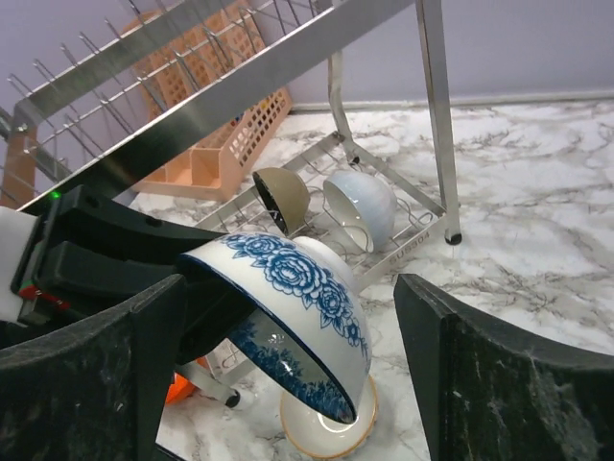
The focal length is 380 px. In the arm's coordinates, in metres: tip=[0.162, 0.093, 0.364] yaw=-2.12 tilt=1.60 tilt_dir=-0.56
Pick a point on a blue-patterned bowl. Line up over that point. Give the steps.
Blue-patterned bowl: at (308, 338)
Where the gripper would land: (295, 284)
Error right in the picture: about 0.003 m
Error up in the picture: about -0.022 m
Picture right, in the arm's axes = (cos(yaw), sin(yaw)) = (cos(-2.12), sin(-2.12)) = (-0.522, -0.853)
Picture up, in the arm's axes = (-sin(yaw), cos(yaw)) = (0.853, -0.522)
Move = error right * picture right + error up * picture up = 0.003 * (-0.522, -0.853) + (-0.022) * (0.853, -0.522) = (-0.020, 0.009) m
Target = tip + move = (0.162, 0.093) + (-0.020, 0.009) = (0.142, 0.102) m
Distance to move = sqrt((-0.020)^2 + 0.009^2) = 0.022 m
Lined up to begin with (within 0.02 m)? 0.022 >= 0.02, so no
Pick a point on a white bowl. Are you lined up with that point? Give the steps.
White bowl: at (324, 439)
Where the gripper would land: (295, 284)
Error right in the picture: about -0.096 m, after correcting for the viewing angle (in raw pixels, the point is right of the landing spot)
Error up in the picture: about 0.021 m, after correcting for the viewing angle (in raw pixels, the point is below the landing spot)
Picture right, in the arm's axes = (cos(yaw), sin(yaw)) = (cos(-2.12), sin(-2.12)) = (-0.522, -0.853)
Picture up, in the arm's axes = (-sin(yaw), cos(yaw)) = (0.853, -0.522)
Move = error right * picture right + error up * picture up = -0.096 * (-0.522, -0.853) + 0.021 * (0.853, -0.522) = (0.068, 0.071) m
Target = tip + move = (0.162, 0.093) + (0.068, 0.071) = (0.230, 0.164) m
Distance to move = sqrt(0.068^2 + 0.071^2) = 0.098 m
Lined up (within 0.02 m)? 0.098 >= 0.02, so no
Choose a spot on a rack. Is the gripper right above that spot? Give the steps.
Rack: at (314, 29)
Where the gripper would land: (295, 284)
Error right in the picture: about 0.018 m
Error up in the picture: about 0.208 m
Picture right, in the arm's axes = (cos(yaw), sin(yaw)) = (cos(-2.12), sin(-2.12)) = (-0.522, -0.853)
Picture up, in the arm's axes = (-sin(yaw), cos(yaw)) = (0.853, -0.522)
Move = error right * picture right + error up * picture up = 0.018 * (-0.522, -0.853) + 0.208 * (0.853, -0.522) = (0.168, -0.124) m
Target = tip + move = (0.162, 0.093) + (0.168, -0.124) = (0.330, -0.031) m
Distance to move = sqrt(0.168^2 + (-0.124)^2) = 0.209 m
Lined up (within 0.02 m)? 0.209 >= 0.02, so no
